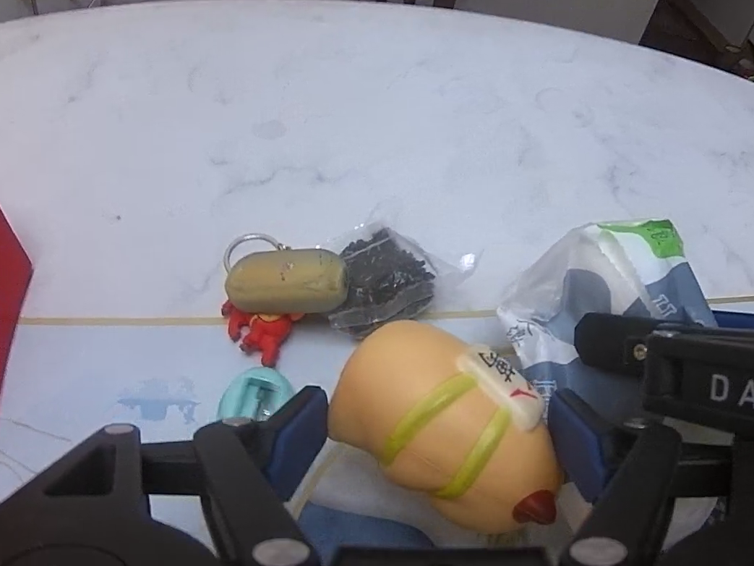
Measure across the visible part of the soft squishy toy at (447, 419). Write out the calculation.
Real size ~ 6.7 cm
Edges: (351, 354), (557, 494)
Apparent size = sqrt((557 - 351)**2 + (494 - 354)**2) = 249 px
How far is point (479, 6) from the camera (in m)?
1.05
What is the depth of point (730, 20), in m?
2.11
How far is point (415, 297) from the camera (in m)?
0.23
